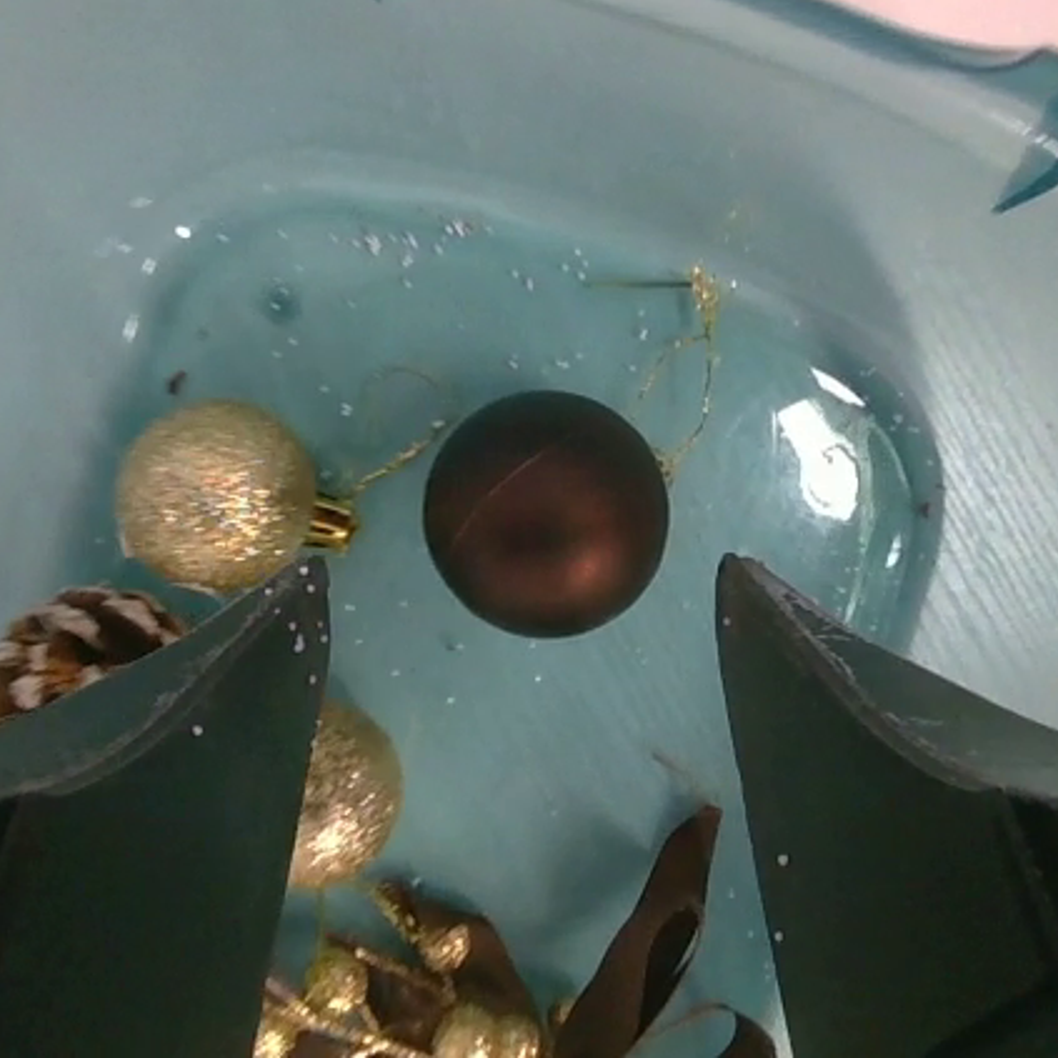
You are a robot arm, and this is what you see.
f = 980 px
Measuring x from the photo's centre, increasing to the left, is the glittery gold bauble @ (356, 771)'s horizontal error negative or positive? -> positive
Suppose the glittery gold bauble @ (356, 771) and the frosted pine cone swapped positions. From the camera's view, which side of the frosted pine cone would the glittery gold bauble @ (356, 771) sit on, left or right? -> left
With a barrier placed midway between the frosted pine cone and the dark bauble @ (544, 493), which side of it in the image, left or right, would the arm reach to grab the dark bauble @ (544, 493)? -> right
